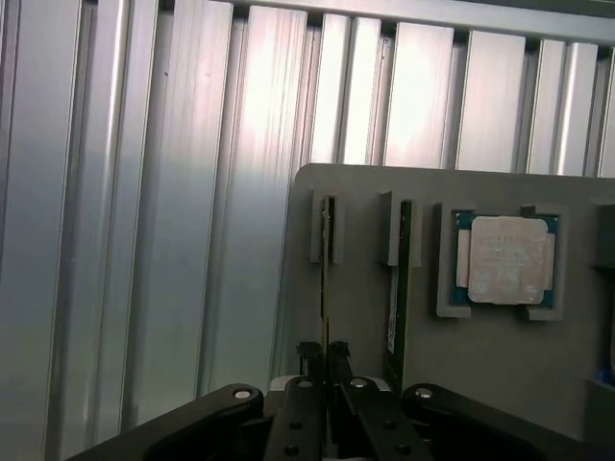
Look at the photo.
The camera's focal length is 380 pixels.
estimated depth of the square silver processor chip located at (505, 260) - 18.3cm.
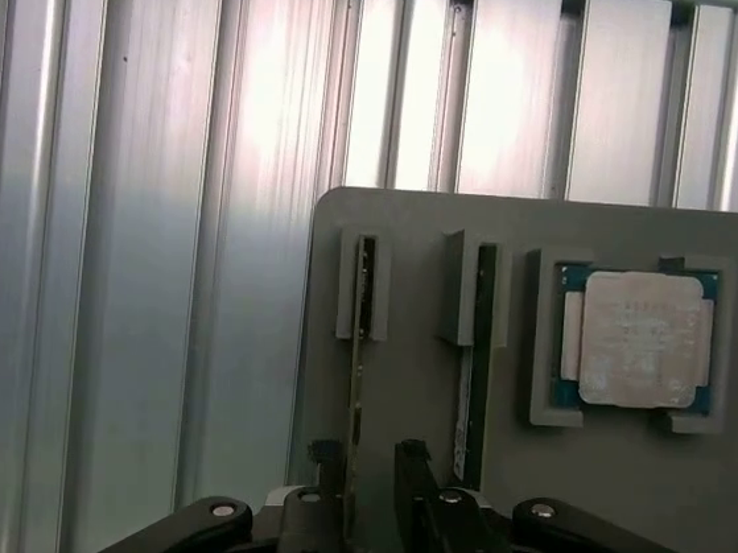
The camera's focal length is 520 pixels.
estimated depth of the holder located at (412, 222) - 17.6cm.
